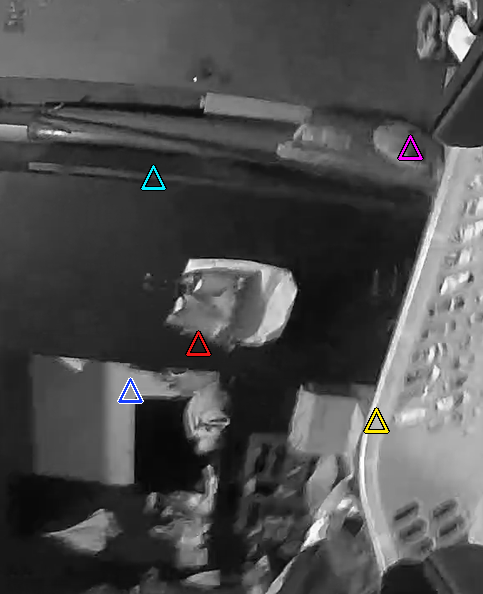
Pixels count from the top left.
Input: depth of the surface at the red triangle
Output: 2.58 m
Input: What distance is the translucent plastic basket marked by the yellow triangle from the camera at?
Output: 0.40 m
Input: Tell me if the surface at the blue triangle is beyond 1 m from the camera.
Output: yes
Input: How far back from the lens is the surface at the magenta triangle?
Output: 2.45 m
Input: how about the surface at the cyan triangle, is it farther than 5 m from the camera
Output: no
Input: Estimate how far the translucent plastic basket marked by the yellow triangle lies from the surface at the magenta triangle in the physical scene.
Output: 2.24 m
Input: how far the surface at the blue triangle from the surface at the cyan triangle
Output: 1.32 m
